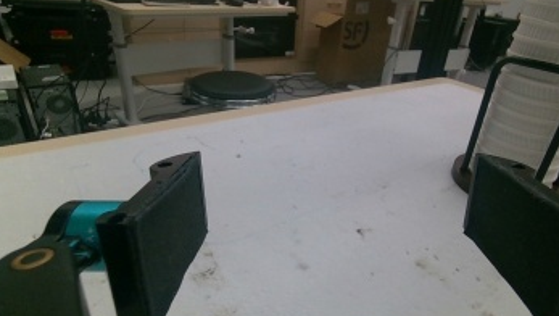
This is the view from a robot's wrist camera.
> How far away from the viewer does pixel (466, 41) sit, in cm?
270.1 cm
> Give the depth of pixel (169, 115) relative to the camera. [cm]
202.8 cm
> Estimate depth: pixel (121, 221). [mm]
68 mm
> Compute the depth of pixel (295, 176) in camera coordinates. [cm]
33.7 cm
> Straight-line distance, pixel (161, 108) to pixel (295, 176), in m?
1.934 m
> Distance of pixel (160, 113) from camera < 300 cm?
Yep
